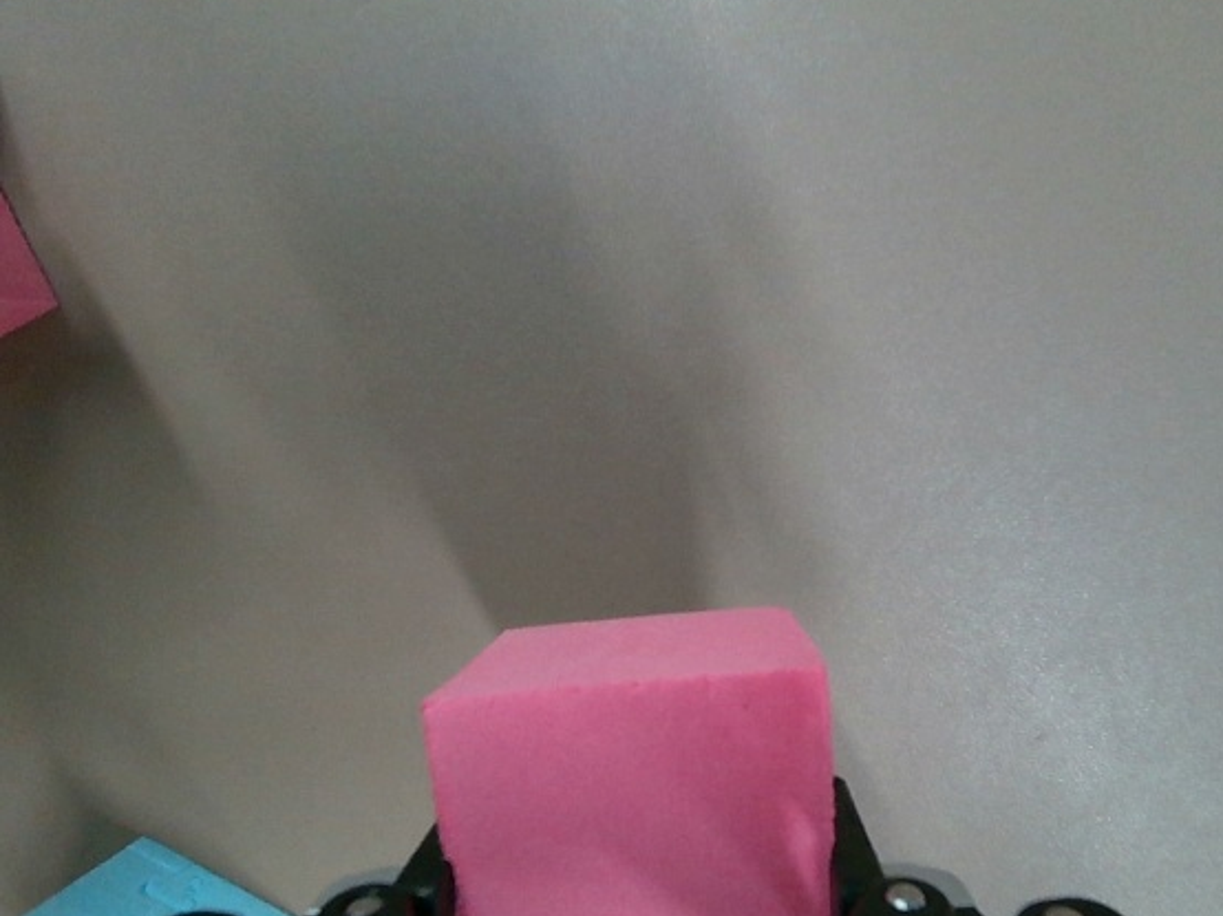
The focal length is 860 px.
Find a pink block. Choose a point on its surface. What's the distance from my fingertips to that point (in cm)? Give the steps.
Where the fingertips would meet: at (655, 811), depth ~ 16.4 cm
Pink block: at (634, 767), depth ~ 12.3 cm
Ahead = object depth - fingertip depth = 12.3 - 16.4 = -4.1 cm
Right of the fingertips ~ 0.0 cm
Down from the fingertips ~ -2.1 cm
Total distance = sqrt(ahead**2 + right**2 + down**2) = sqrt((-4.1)**2 + 0.0**2 + (-2.1)**2) = 4.6 cm
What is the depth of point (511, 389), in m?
0.247
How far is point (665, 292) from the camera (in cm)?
23.9
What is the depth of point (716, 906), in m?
0.124
